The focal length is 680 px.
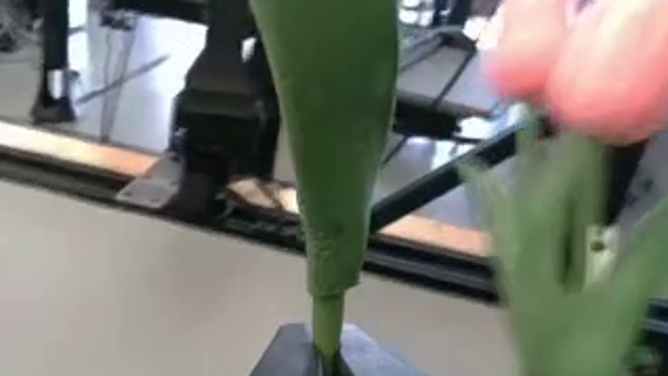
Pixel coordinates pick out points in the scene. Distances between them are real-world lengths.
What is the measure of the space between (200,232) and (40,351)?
23.0 centimetres

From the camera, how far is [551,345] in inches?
7.75

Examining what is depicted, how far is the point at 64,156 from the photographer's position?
0.765 m

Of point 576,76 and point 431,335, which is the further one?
point 431,335

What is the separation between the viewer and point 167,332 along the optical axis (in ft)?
1.680

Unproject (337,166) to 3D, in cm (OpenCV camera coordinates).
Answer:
(0.0, -0.3, 8.8)

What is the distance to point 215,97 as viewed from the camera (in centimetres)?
63.2

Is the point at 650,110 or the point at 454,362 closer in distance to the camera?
the point at 650,110

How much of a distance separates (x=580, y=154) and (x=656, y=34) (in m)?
0.036

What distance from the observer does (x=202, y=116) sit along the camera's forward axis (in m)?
0.637

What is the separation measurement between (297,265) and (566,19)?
44.9 centimetres

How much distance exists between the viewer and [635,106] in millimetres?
197

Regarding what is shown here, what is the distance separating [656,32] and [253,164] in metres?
0.530

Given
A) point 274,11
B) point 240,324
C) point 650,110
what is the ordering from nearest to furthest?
1. point 274,11
2. point 650,110
3. point 240,324

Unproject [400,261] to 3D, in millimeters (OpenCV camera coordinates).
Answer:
(62, 73, 675)

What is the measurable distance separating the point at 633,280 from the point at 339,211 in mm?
131

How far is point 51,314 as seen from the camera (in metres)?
0.505

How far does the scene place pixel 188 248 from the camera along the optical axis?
63.1 centimetres

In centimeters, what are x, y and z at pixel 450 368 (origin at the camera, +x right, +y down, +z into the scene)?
(9.0, 14.3, 54.2)

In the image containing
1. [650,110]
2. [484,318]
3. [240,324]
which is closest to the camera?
[650,110]

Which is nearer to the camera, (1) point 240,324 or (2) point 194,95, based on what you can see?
(1) point 240,324

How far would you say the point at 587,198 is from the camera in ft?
0.674
